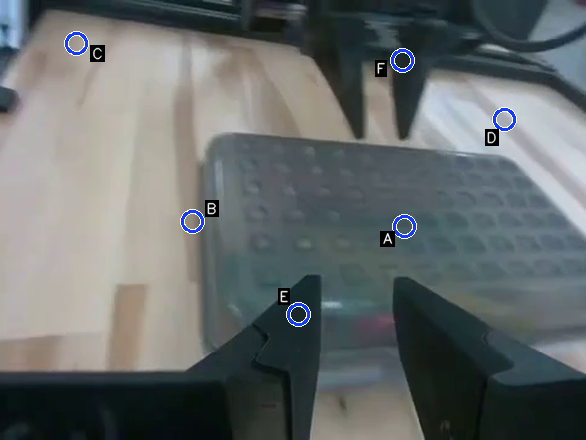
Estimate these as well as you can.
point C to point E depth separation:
12.6 inches
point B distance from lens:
9.8 inches
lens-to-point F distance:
10.9 inches
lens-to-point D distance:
19.1 inches
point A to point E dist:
4.6 inches
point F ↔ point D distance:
11.1 inches
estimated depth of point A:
7.3 inches
